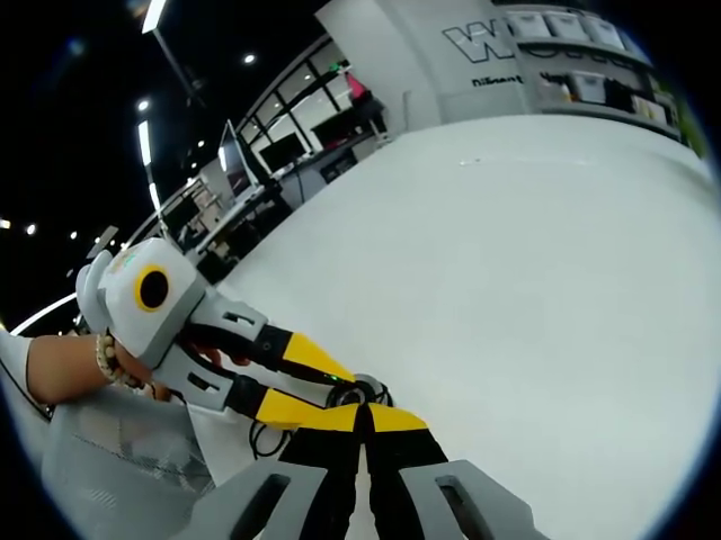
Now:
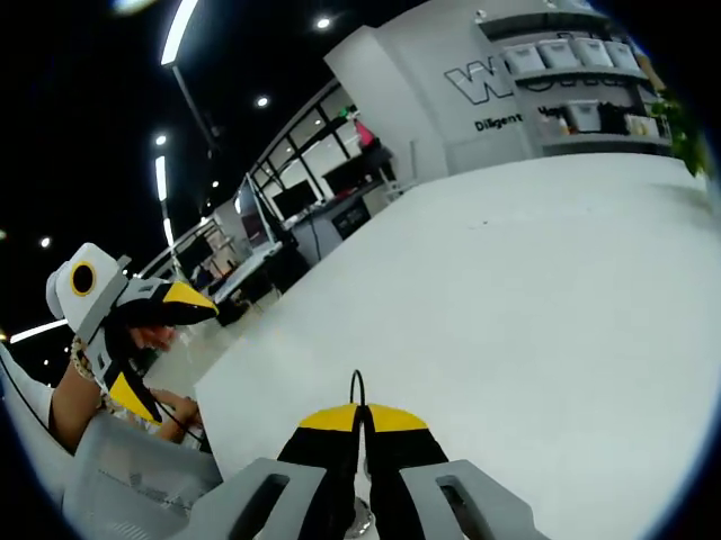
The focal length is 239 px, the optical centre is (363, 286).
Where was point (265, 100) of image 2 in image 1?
[252, 57]
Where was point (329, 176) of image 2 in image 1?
[318, 128]
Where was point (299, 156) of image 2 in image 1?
[287, 111]
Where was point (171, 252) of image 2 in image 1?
[158, 216]
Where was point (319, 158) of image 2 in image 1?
[308, 112]
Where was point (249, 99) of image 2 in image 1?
[235, 56]
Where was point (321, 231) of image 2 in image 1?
[307, 180]
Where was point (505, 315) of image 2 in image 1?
[504, 246]
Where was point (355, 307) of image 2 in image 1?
[337, 242]
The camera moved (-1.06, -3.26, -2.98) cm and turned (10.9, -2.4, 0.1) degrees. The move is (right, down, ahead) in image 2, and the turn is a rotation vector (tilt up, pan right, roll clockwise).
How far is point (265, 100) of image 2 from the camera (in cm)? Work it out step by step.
Match in image 1: (252, 57)
Lens distortion: too large to triangulate
Depth: about 243.8 cm
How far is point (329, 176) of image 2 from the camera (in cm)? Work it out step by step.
Match in image 1: (318, 128)
Lens distortion: too large to triangulate
Depth: about 320.6 cm
